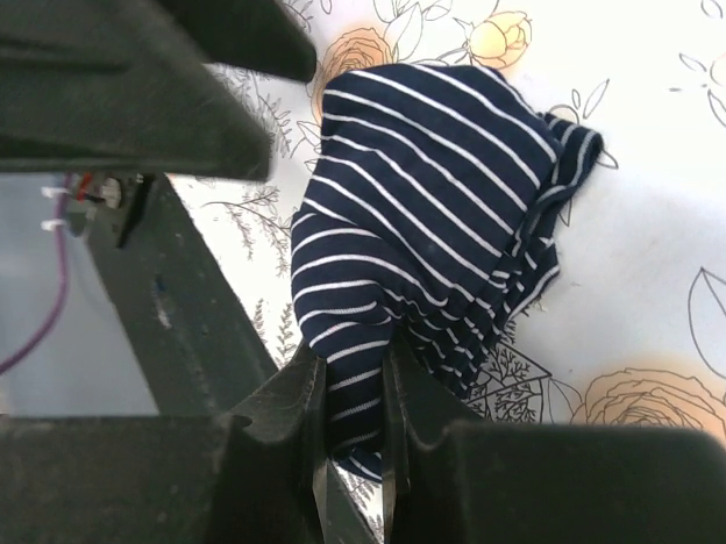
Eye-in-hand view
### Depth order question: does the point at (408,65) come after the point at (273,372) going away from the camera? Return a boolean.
False

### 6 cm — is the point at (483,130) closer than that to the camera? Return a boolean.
False

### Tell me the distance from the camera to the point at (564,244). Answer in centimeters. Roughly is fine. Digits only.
12

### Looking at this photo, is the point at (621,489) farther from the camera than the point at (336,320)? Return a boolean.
False

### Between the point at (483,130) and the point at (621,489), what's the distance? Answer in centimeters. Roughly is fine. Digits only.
10

